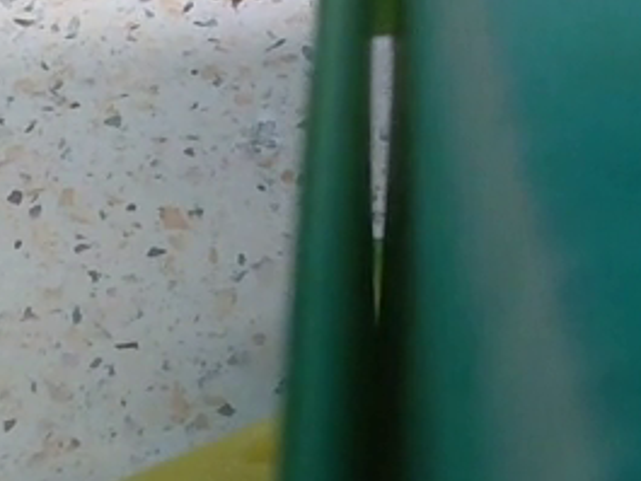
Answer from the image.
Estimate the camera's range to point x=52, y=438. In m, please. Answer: About 0.136 metres.
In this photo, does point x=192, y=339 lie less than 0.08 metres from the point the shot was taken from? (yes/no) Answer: No.
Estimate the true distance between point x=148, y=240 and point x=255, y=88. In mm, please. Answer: About 32 millimetres.
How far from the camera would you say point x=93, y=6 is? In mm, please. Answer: About 172 millimetres.
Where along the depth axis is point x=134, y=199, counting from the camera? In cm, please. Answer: About 15.2 centimetres.
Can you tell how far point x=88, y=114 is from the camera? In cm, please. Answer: About 16.1 centimetres.
